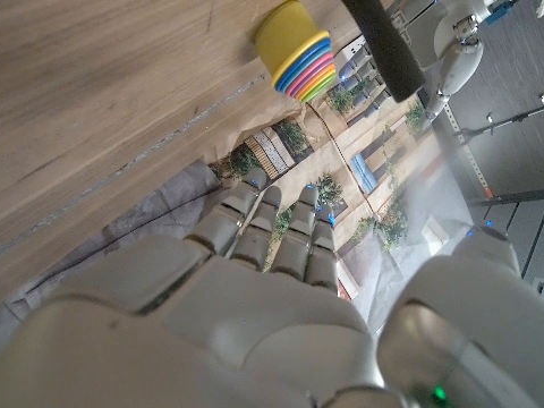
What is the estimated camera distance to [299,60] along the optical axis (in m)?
0.267

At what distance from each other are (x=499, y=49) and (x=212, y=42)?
200.6cm

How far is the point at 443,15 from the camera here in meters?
0.297

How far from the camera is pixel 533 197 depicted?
1.687 metres

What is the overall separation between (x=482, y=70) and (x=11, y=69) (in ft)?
7.213

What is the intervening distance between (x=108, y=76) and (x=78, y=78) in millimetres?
20

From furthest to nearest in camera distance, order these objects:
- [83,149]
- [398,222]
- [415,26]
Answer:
[398,222] → [415,26] → [83,149]

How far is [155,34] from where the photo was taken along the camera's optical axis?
0.603ft

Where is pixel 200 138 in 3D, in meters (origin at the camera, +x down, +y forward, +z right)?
(-0.114, 0.507, -0.132)

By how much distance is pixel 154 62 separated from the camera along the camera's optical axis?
0.209m

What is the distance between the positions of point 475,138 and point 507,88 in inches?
15.50

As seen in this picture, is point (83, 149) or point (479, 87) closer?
point (83, 149)

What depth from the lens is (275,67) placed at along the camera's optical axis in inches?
11.01

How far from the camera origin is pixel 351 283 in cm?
73.1

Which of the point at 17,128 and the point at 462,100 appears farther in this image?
the point at 462,100

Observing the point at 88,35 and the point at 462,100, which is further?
the point at 462,100

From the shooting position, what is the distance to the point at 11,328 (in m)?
0.512

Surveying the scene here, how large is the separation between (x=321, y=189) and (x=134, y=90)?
583mm

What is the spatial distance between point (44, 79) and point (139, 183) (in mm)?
328

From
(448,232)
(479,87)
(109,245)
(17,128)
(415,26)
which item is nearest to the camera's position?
(17,128)

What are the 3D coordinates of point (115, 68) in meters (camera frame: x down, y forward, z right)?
(-0.083, 0.186, -0.102)

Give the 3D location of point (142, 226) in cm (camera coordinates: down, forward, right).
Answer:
(4.7, 60.2, -28.1)

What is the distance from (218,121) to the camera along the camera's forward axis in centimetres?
48.6
